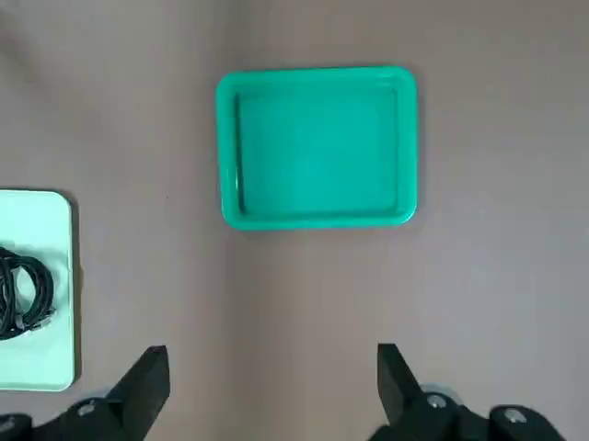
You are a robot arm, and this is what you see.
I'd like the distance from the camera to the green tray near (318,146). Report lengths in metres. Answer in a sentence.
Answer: The green tray near (318,146) is at a depth of 0.622 m.
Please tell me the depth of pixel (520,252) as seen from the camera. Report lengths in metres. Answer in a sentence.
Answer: The estimated depth of pixel (520,252) from the camera is 0.630 m.
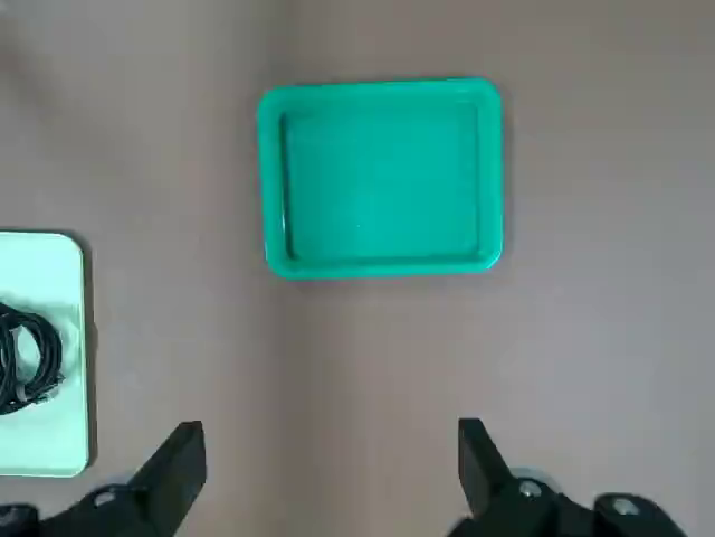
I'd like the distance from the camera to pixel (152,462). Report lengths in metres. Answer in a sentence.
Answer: Pixel (152,462) is at a depth of 0.111 m.
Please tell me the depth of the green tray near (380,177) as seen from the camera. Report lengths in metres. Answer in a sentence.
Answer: The estimated depth of the green tray near (380,177) from the camera is 0.622 m.
